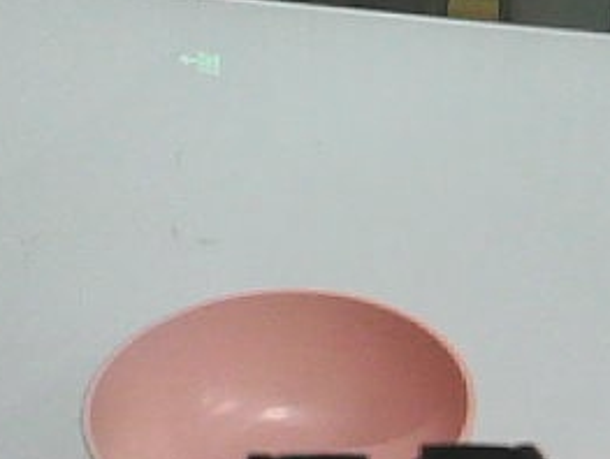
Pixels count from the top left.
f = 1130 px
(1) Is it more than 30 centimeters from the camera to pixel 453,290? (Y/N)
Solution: Y
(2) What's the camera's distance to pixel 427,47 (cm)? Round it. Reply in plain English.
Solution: 86 centimeters, roughly.
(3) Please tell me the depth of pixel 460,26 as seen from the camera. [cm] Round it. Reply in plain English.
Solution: About 90 centimeters from the camera.
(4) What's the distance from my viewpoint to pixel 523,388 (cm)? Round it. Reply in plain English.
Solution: 48 centimeters or so.
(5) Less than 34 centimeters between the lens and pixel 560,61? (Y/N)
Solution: N
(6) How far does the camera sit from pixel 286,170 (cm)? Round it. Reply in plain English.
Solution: The camera is 68 centimeters from pixel 286,170.
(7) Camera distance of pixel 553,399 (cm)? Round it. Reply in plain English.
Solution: I'd estimate 48 centimeters.
